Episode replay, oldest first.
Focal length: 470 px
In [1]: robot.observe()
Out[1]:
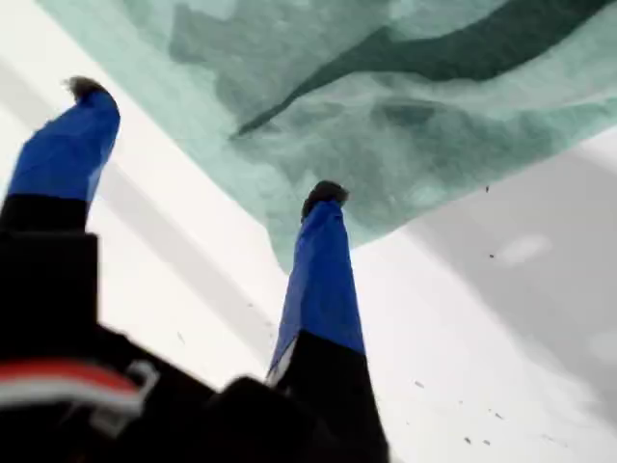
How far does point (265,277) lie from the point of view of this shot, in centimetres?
23.2 cm
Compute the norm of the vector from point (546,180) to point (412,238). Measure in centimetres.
4.7 cm
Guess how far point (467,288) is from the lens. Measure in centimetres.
17.1 cm
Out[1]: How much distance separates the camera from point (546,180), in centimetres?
13.5 cm
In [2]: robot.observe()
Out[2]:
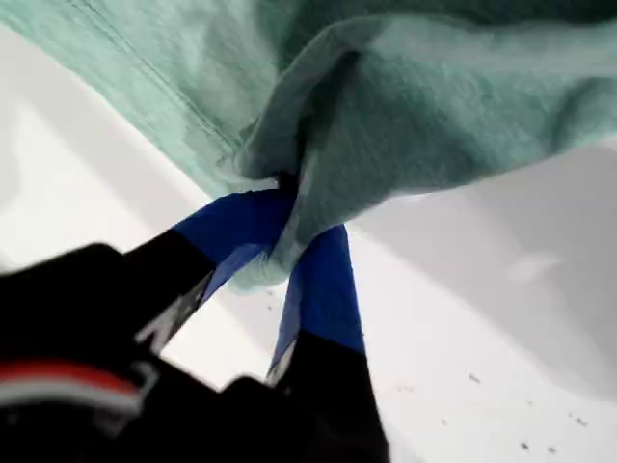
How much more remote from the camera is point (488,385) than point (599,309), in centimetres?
3.6 cm
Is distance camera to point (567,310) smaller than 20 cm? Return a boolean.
true
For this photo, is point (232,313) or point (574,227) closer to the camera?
point (574,227)
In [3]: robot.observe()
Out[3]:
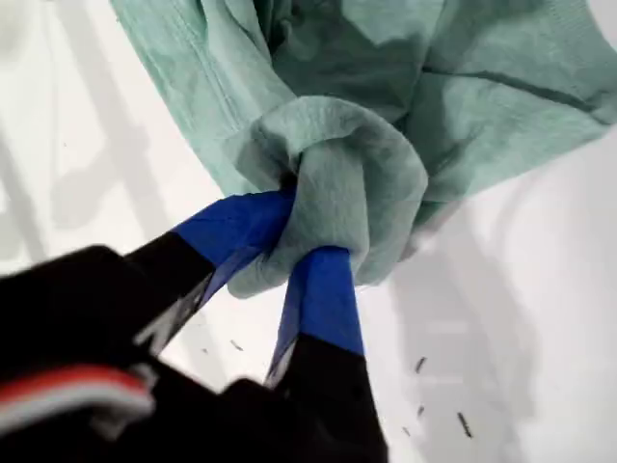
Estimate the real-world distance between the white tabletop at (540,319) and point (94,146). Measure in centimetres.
31.7 cm
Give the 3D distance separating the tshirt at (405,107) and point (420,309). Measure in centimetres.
11.2 cm
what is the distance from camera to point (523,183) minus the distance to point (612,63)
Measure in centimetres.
3.1 cm
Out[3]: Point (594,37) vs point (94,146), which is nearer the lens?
point (594,37)
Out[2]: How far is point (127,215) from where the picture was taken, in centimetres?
21.0 cm
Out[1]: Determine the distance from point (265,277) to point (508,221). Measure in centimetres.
12.1 cm
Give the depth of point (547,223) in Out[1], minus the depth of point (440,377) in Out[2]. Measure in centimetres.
-2.4 cm
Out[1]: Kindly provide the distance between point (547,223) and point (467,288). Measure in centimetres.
3.9 cm
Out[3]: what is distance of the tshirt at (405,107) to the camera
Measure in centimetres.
21.5 cm
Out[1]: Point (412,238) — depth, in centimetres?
16.7 cm
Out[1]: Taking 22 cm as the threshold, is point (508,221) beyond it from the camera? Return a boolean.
false
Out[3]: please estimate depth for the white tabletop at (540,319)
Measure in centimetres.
23.6 cm
